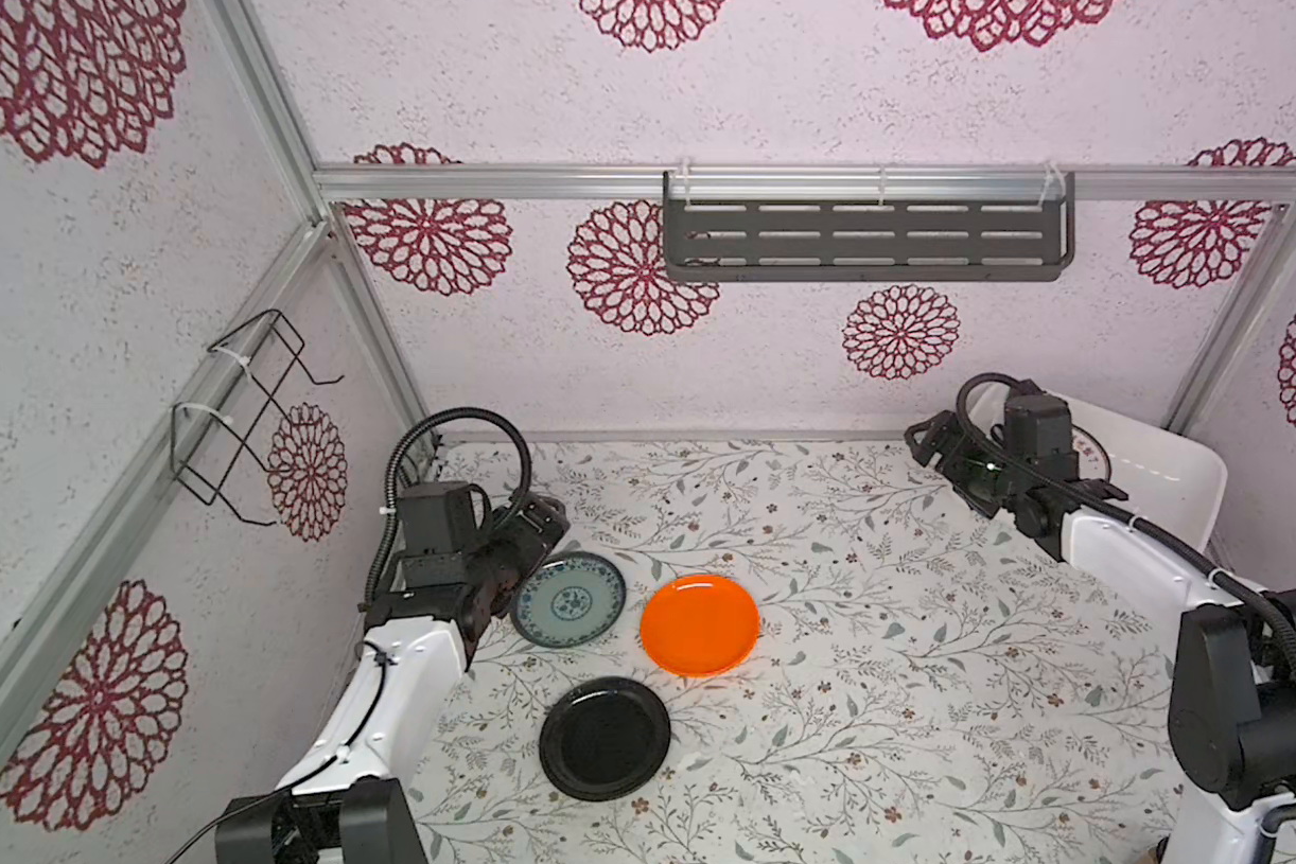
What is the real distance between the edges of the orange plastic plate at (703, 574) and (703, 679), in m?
0.141
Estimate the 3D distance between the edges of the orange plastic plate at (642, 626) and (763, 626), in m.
0.160
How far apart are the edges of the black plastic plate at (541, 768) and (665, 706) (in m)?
0.152
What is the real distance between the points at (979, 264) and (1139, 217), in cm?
24.3
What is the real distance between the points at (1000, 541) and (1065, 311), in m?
0.345
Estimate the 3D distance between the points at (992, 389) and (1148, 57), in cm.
47.4
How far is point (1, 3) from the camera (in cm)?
58.0
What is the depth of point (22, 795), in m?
0.598
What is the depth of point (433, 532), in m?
0.666
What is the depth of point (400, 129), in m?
0.918
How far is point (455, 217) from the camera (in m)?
1.005
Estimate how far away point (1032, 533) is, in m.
0.729
